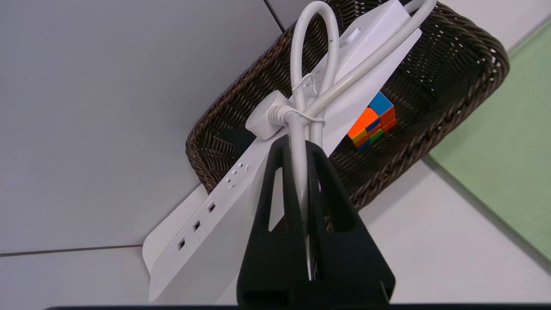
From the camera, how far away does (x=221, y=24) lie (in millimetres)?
283

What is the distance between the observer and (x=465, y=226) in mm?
298

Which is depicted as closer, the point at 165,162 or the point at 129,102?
the point at 129,102

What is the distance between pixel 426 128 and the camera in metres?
0.248

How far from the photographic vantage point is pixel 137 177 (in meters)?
0.370

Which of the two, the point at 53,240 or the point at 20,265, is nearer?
the point at 20,265

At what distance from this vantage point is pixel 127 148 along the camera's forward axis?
32.8 cm

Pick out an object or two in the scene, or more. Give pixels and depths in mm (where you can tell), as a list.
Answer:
- colourful cube (373, 120): 288 mm
- white power strip (241, 189)

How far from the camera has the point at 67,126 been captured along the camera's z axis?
0.268 metres

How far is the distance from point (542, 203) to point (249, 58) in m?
0.345

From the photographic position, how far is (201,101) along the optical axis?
33.9 centimetres

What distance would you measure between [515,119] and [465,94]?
0.114 metres

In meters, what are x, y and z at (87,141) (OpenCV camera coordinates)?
(-0.199, -0.017, 0.291)

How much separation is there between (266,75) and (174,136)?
0.140 metres

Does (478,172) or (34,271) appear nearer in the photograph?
(478,172)

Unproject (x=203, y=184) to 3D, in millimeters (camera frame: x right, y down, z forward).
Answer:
(-82, 31, 318)

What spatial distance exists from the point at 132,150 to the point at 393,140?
0.316m

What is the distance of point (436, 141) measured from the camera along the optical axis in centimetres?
24.3
